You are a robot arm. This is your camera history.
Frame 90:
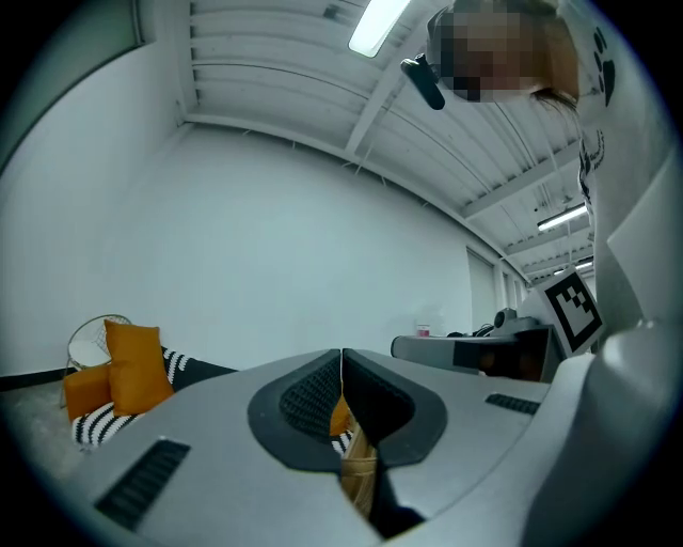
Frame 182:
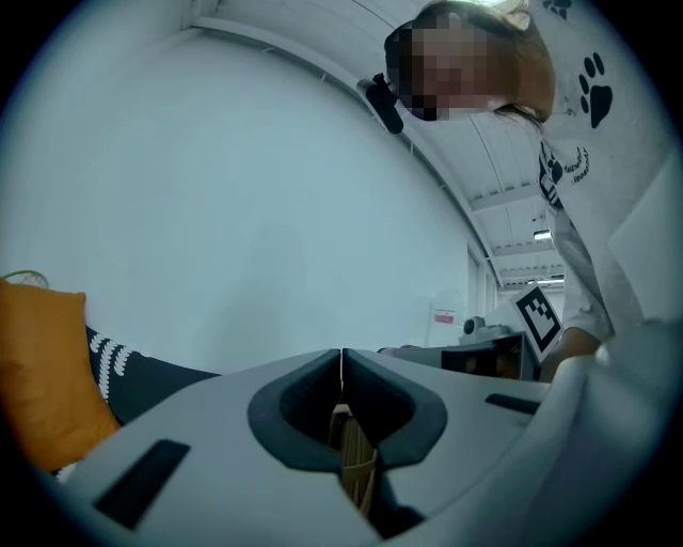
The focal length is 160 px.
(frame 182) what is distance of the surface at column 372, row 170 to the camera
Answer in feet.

3.8

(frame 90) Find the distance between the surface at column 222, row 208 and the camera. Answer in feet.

3.9

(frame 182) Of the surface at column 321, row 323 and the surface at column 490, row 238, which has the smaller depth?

surface at column 321, row 323

